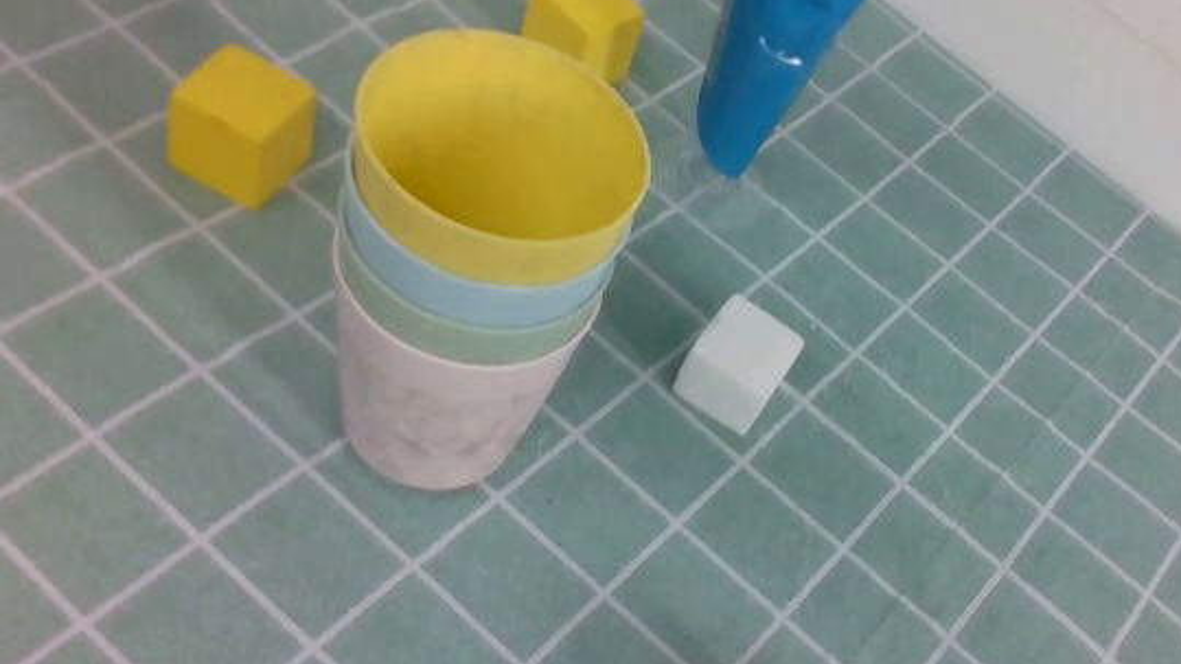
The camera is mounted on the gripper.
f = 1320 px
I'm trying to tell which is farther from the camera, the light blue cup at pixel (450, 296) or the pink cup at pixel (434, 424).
The pink cup
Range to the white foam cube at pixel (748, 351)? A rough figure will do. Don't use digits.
Nineteen inches
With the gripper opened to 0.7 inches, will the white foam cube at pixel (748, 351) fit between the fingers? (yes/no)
No
